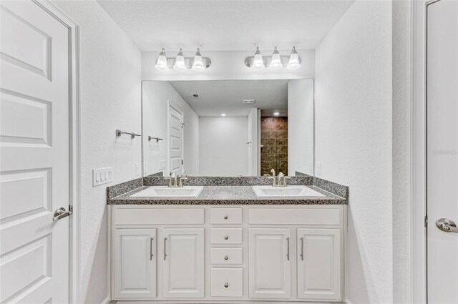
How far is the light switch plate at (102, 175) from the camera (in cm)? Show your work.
Edge pixels: (92, 176), (112, 176)
Real size ≈ 14.3 cm
Size in pixels = 112 - 92 = 20 px
Focal length ≈ 220 px
Distance = focal length · real size / size in pixels = 220 · 14.3 / 20 = 157.3 cm
